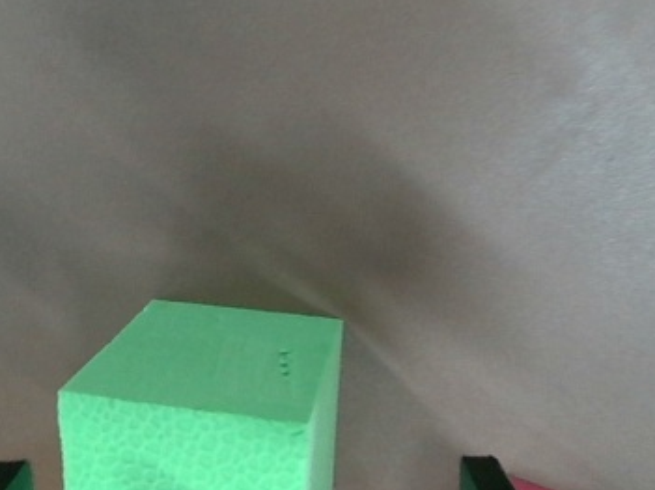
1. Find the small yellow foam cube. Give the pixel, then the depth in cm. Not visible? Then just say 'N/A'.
N/A
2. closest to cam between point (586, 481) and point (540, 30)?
That's point (540, 30).
